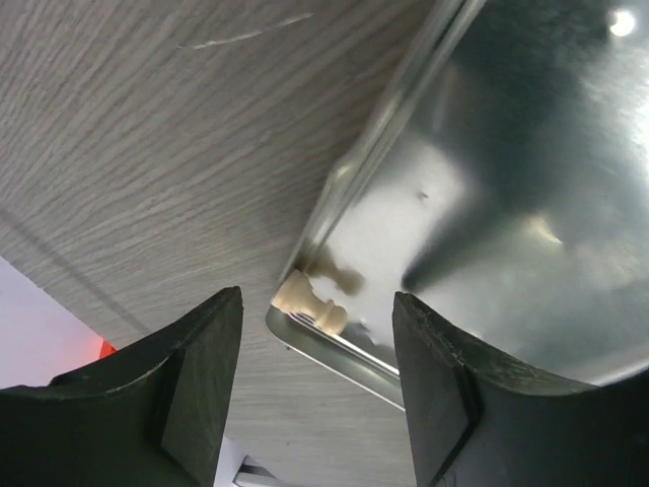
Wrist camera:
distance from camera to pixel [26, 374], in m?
Estimated at 0.332 metres.
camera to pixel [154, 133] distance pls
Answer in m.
Approximately 0.149 metres.
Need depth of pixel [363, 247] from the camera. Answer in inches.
I'd say 5.9 inches.
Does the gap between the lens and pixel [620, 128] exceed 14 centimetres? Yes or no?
no
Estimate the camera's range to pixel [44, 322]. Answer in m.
It's about 0.347 metres away.
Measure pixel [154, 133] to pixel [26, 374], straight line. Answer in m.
They're about 0.285 metres apart.
